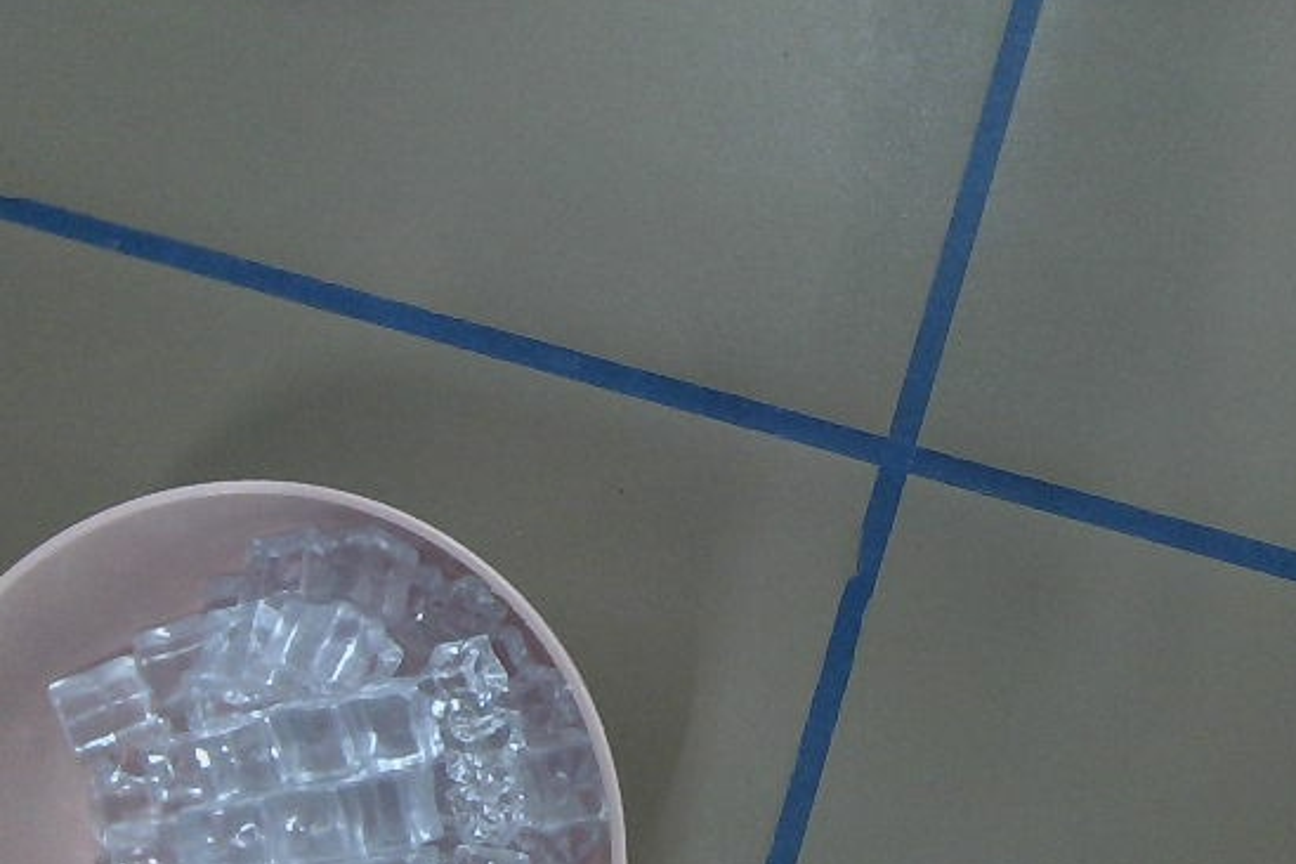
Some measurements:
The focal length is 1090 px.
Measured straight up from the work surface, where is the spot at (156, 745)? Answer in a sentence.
Its height is 2.0 inches.
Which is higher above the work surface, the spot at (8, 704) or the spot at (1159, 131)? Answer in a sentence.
It's the spot at (8, 704).
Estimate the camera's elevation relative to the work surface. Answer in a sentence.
It's 15.0 inches up.
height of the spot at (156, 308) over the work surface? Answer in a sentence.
It's 0.0 inches up.
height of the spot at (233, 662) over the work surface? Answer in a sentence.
It's 2.5 inches up.
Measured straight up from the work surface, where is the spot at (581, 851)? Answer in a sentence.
It's 2.4 inches up.
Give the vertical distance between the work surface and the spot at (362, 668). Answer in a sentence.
It's 2.4 inches up.
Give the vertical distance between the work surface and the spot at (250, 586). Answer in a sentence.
Its height is 2.1 inches.
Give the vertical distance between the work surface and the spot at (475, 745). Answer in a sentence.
It's 2.3 inches up.
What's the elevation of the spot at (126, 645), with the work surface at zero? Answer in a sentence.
It's 1.8 inches up.
